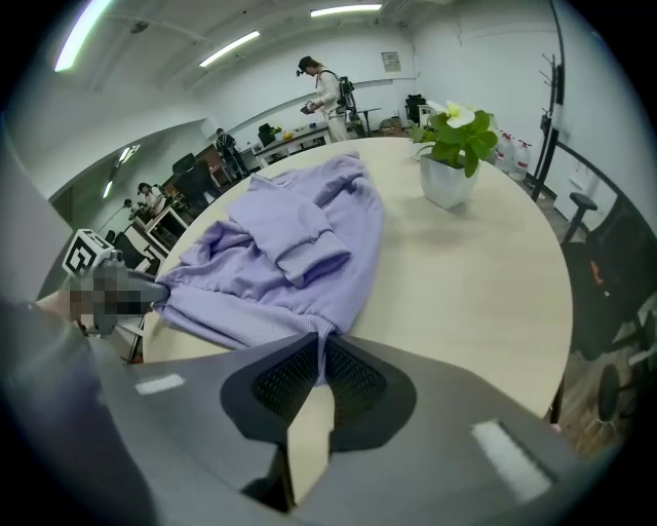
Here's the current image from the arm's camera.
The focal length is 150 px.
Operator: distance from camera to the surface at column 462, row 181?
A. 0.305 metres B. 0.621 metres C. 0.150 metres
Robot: C
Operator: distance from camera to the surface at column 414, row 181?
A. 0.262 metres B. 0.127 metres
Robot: A
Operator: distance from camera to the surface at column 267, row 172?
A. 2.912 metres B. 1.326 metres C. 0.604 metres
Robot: C
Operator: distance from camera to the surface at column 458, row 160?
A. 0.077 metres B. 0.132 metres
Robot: B
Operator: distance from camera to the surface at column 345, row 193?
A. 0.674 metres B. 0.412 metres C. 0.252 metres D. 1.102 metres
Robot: C
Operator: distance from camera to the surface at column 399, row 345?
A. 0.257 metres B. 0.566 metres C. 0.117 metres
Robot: C
